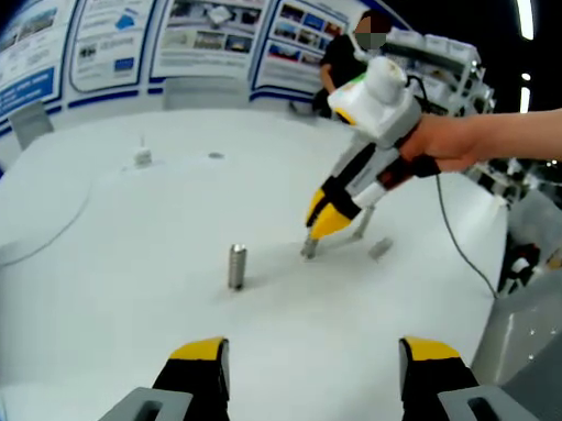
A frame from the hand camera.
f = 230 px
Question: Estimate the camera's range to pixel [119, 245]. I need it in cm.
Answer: I'd say 24.3 centimetres.

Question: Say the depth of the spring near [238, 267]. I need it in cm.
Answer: Roughly 21.4 centimetres from the viewpoint.

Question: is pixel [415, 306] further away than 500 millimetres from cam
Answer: No.

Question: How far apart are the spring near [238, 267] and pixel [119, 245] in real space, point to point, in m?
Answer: Looks like 0.169 metres.

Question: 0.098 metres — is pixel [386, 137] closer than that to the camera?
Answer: No.

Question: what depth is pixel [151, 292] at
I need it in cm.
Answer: Pixel [151, 292] sits about 20.5 centimetres away.

